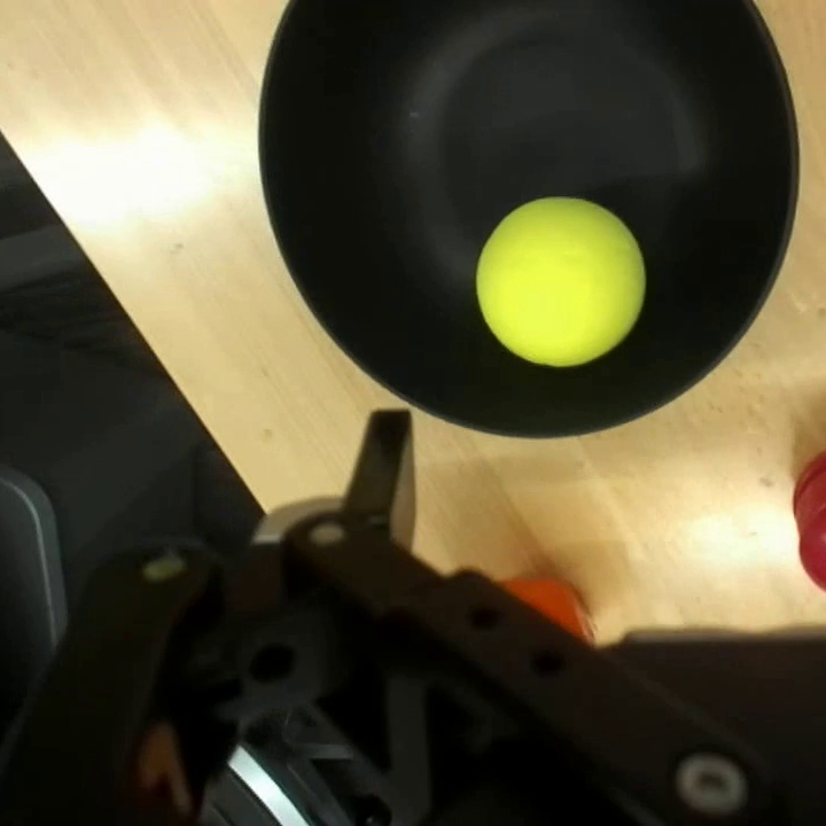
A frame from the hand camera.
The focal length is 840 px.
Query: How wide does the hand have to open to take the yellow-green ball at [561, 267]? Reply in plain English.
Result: I'd estimate 5.5 cm.
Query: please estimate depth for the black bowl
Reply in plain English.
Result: Approximately 32.3 cm.
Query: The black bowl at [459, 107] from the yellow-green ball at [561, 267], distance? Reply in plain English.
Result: Looks like 10.3 cm.
